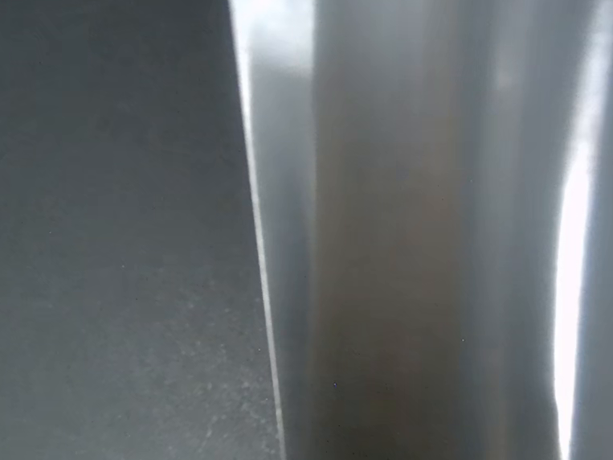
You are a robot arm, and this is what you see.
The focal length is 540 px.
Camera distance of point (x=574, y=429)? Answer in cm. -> Approx. 8.5cm.
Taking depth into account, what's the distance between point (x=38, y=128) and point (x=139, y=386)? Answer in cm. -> Approx. 4.8cm.
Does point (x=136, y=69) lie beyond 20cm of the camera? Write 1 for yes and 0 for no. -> 0
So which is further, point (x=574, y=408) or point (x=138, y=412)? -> Point (x=138, y=412).
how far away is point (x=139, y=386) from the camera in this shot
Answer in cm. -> Approx. 11.1cm.
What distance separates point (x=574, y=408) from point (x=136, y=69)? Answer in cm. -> Approx. 9.1cm.
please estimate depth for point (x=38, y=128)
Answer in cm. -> Approx. 10.3cm.
